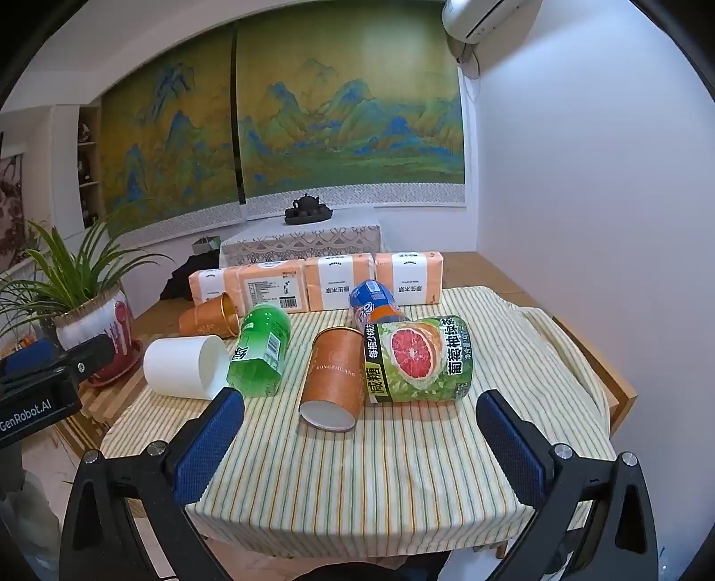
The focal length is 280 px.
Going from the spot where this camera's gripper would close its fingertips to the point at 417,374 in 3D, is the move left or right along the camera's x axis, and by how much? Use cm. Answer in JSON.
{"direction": "right", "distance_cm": 5.0}

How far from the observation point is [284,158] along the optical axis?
5.115 ft

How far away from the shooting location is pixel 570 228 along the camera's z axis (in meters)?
0.820

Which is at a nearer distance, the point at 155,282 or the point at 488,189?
the point at 488,189

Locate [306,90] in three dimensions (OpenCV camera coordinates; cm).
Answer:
(-33.2, -140.8, 133.3)

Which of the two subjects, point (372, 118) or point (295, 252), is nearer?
point (295, 252)

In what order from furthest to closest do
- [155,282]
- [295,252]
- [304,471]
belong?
[155,282] → [295,252] → [304,471]

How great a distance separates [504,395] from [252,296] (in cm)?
41.2

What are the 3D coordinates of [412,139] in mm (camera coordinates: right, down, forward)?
(347, -1088, 1498)

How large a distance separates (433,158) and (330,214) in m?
0.827

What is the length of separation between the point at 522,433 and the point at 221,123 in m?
2.108

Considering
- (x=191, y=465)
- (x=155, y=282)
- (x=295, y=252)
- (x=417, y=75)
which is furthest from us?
(x=155, y=282)

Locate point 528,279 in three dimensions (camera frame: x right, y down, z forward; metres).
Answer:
(0.860, -0.149, 1.197)

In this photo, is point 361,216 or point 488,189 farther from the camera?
point 488,189

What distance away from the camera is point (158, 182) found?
5.071 feet

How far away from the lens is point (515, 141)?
106.2 centimetres

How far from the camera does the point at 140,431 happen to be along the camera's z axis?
0.226m

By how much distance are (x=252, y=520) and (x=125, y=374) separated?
39.2 cm

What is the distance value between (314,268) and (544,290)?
1123 mm

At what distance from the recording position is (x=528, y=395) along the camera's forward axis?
0.256 metres

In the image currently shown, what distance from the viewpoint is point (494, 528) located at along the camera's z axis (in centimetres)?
15.5

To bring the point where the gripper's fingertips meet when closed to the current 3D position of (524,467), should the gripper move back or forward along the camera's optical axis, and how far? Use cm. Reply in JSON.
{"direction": "back", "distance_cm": 6.8}

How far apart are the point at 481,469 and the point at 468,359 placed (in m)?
0.100

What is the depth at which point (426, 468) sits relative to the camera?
0.203m

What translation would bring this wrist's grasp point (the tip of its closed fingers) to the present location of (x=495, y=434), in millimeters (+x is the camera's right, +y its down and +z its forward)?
(48, 9, -46)

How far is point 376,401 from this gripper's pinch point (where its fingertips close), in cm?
13.5

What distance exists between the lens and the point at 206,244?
5.292ft
